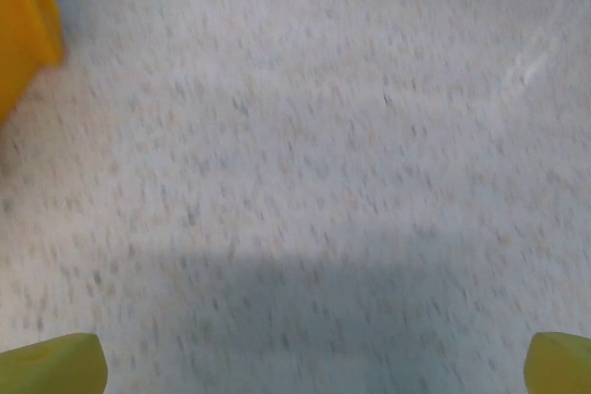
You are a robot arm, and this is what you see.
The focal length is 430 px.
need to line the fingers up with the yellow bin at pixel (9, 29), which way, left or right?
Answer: left
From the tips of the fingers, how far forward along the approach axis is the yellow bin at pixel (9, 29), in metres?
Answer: 0.126 metres
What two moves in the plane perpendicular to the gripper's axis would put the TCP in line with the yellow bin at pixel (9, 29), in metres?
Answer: left by 0.131 metres and up by 0.056 metres
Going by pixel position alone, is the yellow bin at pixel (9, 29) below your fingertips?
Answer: no
